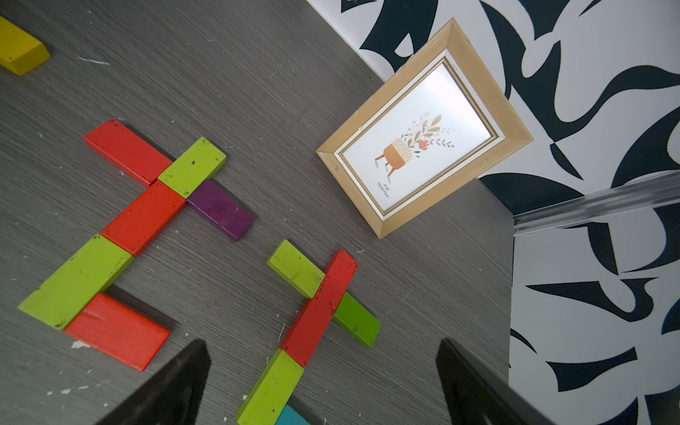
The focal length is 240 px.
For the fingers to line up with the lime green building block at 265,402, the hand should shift 5.4 centimetres left.
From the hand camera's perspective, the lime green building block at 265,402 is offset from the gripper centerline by 14.0 centimetres down.
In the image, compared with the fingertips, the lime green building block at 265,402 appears lower.
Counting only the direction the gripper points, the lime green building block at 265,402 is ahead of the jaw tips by 5.4 centimetres.
